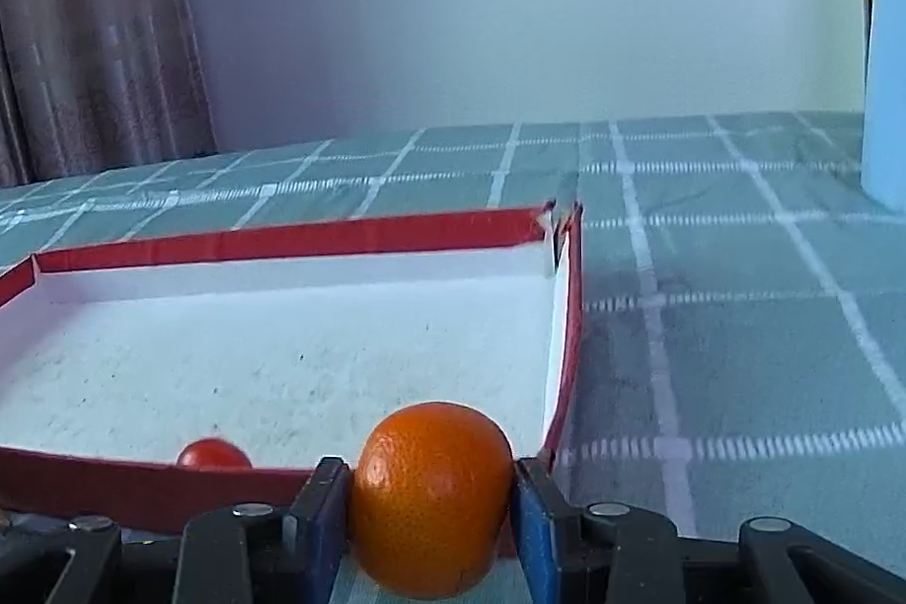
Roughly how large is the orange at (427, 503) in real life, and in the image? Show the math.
Physical span: about 3.7 cm
Edge pixels: (409, 596), (448, 402)
Apparent span = sqrt((448 - 409)^2 + (596 - 402)^2) = 198 px
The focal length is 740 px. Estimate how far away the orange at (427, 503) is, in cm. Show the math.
Depth = focal length * physical span / apparent span = 740 * 3.7 / 198 = 13.8 cm
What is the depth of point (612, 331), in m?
0.308
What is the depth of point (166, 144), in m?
1.428
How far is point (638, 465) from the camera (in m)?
0.227
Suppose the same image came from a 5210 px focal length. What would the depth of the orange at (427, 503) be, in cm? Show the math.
Depth = focal length * physical span / apparent span = 5210 * 3.7 / 198 = 97.4 cm
